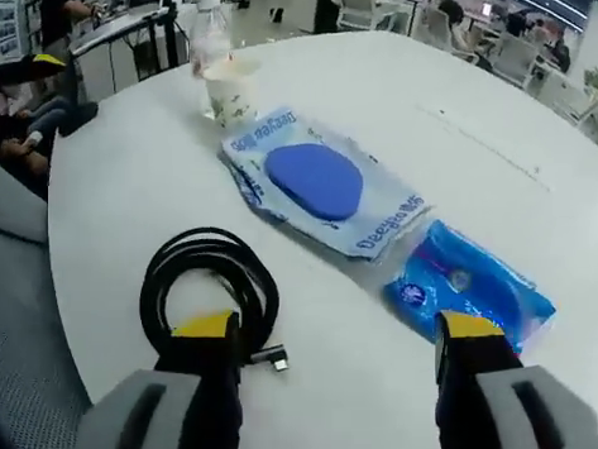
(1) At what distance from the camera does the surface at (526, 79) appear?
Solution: 164 centimetres.
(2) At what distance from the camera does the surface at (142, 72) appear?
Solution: 151 centimetres.
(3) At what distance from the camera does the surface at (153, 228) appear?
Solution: 23 centimetres.
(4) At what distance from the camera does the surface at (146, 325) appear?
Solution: 17 centimetres.
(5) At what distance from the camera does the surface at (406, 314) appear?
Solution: 18 centimetres.
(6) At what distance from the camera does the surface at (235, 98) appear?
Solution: 27 centimetres.
